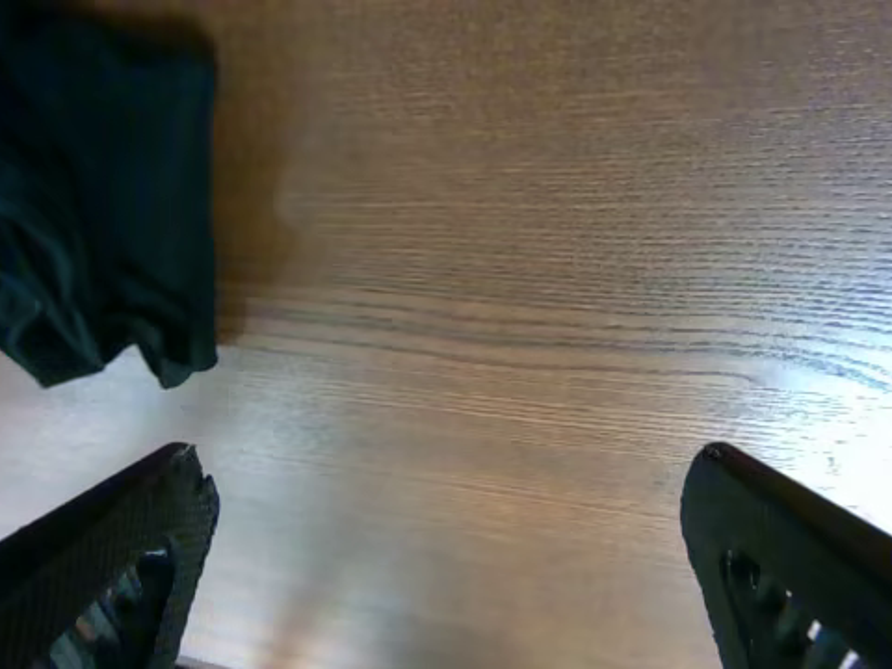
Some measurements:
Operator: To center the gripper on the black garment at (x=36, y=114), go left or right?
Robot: Left
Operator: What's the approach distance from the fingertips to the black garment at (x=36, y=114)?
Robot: Roughly 17.7cm
